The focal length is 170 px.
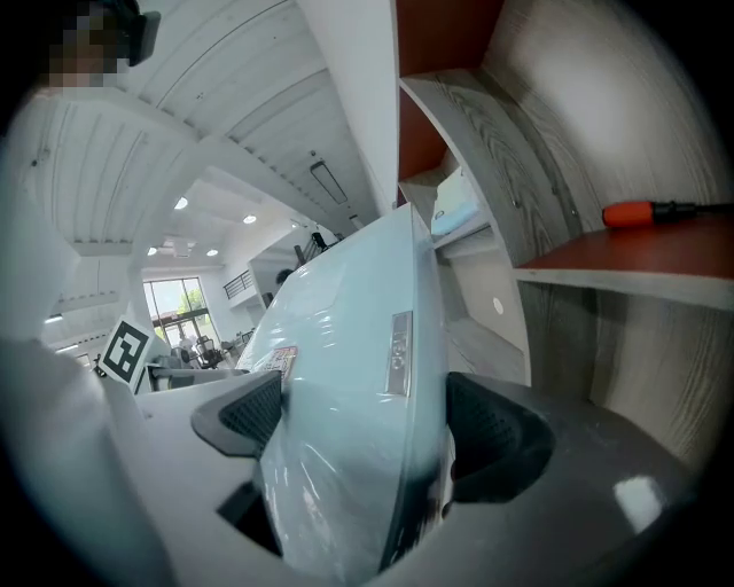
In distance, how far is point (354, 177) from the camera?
2.75 meters

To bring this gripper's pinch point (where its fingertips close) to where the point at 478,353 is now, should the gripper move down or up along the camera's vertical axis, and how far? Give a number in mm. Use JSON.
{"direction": "down", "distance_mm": 138}

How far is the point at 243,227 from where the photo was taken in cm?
617.6

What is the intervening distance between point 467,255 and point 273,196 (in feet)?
8.41

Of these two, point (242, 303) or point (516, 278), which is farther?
point (242, 303)

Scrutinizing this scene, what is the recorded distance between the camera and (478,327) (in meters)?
0.59

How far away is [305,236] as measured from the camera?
19.471ft

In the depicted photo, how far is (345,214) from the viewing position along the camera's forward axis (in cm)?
419.1

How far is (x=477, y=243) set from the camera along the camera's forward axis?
0.39 m

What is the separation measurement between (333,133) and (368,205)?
97.78 inches

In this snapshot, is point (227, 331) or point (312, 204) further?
point (227, 331)

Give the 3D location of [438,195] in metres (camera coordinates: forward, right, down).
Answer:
(0.282, 0.133, -0.179)

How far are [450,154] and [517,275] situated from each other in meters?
0.37

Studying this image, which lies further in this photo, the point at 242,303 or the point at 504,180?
the point at 242,303

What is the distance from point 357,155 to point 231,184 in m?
4.08

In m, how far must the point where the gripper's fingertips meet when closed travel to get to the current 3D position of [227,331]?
9.26

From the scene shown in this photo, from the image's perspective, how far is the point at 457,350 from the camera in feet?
1.78

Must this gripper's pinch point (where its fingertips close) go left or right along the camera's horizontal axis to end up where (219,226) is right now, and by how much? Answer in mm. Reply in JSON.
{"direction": "left", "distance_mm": 5585}

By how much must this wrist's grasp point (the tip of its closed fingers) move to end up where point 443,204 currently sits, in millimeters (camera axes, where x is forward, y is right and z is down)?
(159, 139, -204)

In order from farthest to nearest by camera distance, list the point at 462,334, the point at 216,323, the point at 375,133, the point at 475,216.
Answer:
1. the point at 216,323
2. the point at 375,133
3. the point at 462,334
4. the point at 475,216

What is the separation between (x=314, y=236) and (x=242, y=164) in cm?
504.2

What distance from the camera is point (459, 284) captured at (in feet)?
2.24

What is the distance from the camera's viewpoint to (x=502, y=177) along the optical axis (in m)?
0.13

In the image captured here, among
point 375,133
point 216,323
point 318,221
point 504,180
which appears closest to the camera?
point 504,180

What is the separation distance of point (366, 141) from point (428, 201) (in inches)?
52.32

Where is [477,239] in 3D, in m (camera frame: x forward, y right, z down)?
(0.379, 0.276, -0.133)

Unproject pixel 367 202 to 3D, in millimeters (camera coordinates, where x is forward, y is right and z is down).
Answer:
(3904, 19, -2171)
